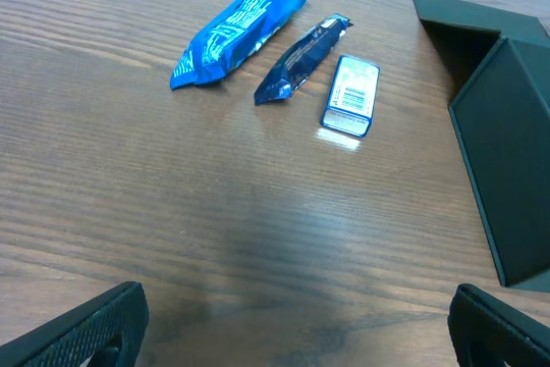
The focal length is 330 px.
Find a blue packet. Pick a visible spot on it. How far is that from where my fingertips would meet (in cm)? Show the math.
Where the fingertips would meet: pixel (292, 300), depth ≈ 9.5 cm
Blue packet: pixel (289, 72), depth ≈ 26.8 cm
Forward = object depth - fingertip depth = 26.8 - 9.5 = 17.3 cm
Right of the fingertips ≈ -0.4 cm
Down from the fingertips ≈ -12.4 cm
Distance = √(forward² + right² + down²) = √(17.3² + (-0.4)² + (-12.4)²) = 21.3 cm
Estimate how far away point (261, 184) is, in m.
0.24
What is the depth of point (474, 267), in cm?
23.2
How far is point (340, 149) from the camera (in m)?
0.27
